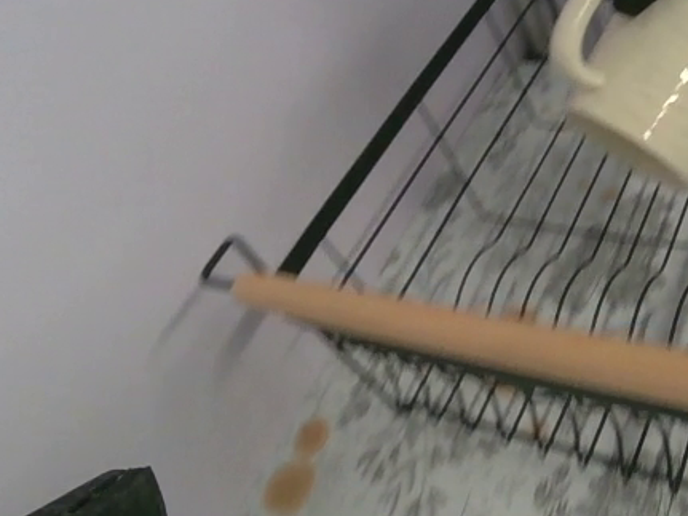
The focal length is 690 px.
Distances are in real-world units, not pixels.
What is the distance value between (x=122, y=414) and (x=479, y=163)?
13.80 inches

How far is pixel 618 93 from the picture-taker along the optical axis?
348mm

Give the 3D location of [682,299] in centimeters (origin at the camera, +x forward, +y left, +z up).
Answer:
(44.6, -23.3, -2.9)

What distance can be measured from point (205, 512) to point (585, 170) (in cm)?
40.2

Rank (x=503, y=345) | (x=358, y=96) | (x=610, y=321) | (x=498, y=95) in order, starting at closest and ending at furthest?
1. (x=503, y=345)
2. (x=610, y=321)
3. (x=358, y=96)
4. (x=498, y=95)

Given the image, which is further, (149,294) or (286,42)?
(286,42)

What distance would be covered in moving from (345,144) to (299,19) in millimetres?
102

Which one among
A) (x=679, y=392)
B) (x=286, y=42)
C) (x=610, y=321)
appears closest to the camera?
(x=679, y=392)

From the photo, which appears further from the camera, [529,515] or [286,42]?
[286,42]

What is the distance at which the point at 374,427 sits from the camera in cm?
50.6

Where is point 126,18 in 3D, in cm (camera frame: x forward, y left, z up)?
(42.1, 12.1, 13.7)

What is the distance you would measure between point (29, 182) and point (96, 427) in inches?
5.70

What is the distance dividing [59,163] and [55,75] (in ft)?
0.151

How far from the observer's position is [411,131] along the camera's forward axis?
0.633 meters

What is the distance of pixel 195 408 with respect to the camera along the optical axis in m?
0.483

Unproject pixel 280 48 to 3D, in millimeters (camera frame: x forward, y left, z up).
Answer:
(507, 43, 149)

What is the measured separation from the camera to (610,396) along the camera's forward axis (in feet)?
0.865

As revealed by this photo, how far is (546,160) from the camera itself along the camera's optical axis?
2.009 ft

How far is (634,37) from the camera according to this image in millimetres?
345

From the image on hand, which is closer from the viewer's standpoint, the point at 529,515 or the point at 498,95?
the point at 529,515

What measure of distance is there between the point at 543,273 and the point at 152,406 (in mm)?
292

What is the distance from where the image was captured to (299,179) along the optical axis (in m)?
0.534

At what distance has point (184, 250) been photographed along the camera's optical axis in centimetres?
46.6
